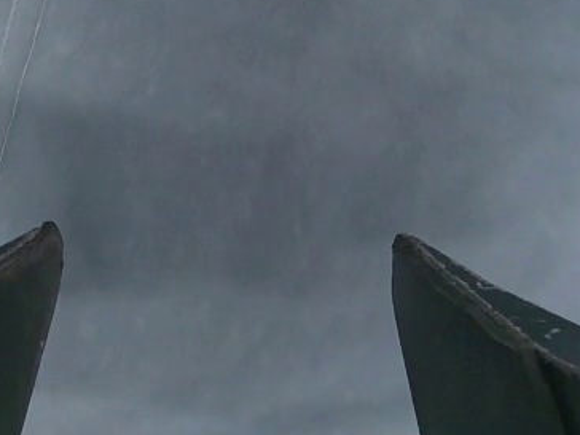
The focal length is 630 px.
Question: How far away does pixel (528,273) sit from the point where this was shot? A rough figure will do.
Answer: Estimated at 21 centimeters.

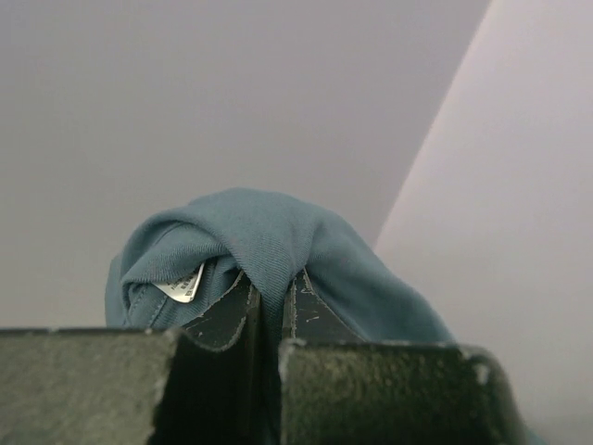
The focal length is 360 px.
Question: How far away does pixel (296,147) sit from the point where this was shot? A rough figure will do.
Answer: Estimated at 63 centimeters.

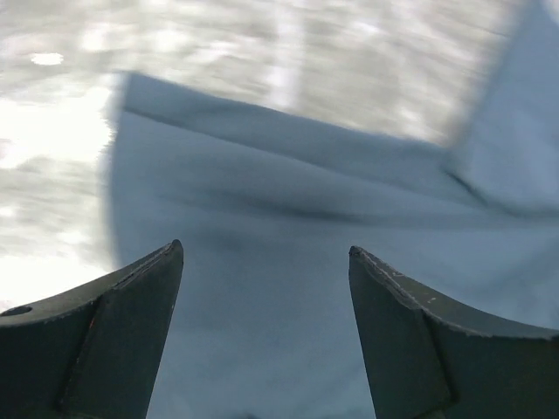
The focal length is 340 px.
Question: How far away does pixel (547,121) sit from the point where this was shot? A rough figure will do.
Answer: Estimated at 32 centimeters.

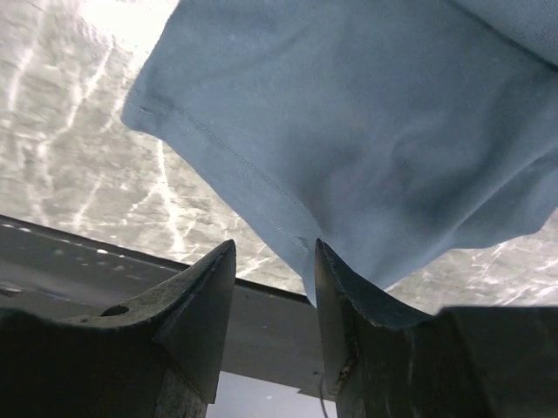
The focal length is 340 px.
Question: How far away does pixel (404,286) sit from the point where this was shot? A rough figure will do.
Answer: Estimated at 23 centimeters.

